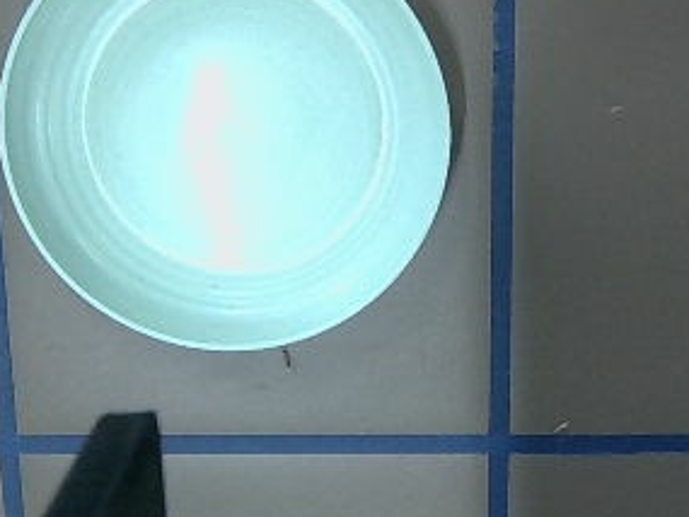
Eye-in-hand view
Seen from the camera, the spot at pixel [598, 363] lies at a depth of 0.537 m.
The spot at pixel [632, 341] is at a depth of 0.532 m.
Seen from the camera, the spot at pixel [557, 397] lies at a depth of 0.543 m.
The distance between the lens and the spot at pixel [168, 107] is 0.512 m.
